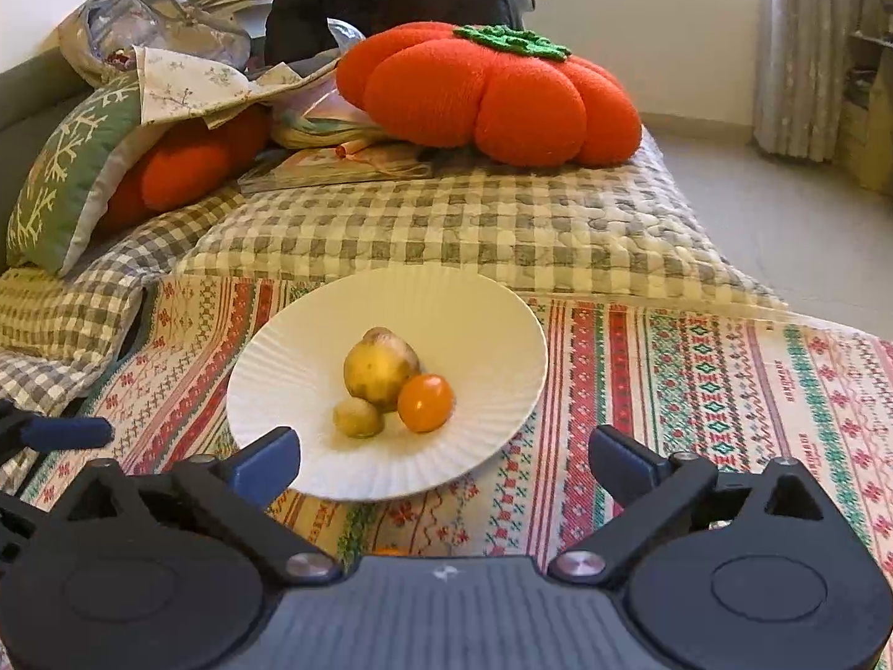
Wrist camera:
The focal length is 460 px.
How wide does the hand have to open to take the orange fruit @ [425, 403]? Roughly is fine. 4cm.
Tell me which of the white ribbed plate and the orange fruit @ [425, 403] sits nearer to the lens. The orange fruit.
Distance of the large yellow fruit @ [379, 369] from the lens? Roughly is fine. 29cm.
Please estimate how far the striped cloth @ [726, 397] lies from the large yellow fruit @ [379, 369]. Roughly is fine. 25cm.
